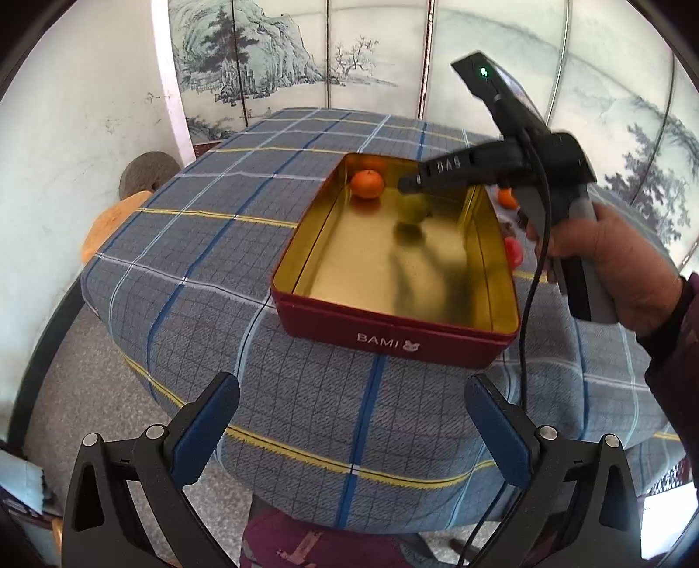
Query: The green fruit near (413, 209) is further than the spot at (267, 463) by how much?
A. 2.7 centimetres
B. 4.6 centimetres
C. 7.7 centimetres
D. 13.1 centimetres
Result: D. 13.1 centimetres
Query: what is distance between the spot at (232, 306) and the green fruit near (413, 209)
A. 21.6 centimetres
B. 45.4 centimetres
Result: A. 21.6 centimetres
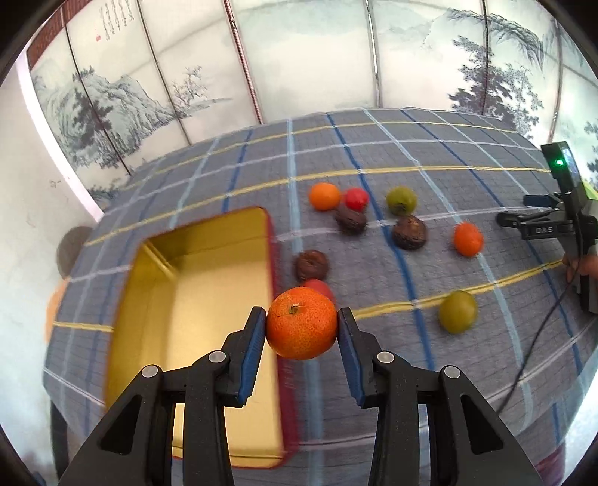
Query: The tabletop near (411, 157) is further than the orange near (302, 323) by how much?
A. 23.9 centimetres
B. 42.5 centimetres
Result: A. 23.9 centimetres
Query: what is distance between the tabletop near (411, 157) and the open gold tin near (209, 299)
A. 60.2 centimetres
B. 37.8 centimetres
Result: B. 37.8 centimetres
